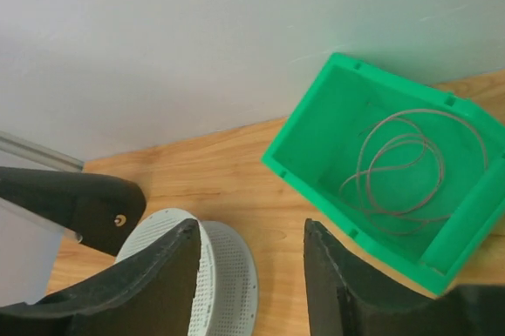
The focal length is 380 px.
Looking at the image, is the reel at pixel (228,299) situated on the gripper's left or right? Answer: Left.
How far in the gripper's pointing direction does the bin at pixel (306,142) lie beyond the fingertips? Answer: About 17.7 cm.
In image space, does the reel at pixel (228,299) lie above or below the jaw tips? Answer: Below.
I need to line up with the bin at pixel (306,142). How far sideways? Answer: Right 4.7 cm.
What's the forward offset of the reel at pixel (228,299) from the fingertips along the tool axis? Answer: About 7.5 cm.
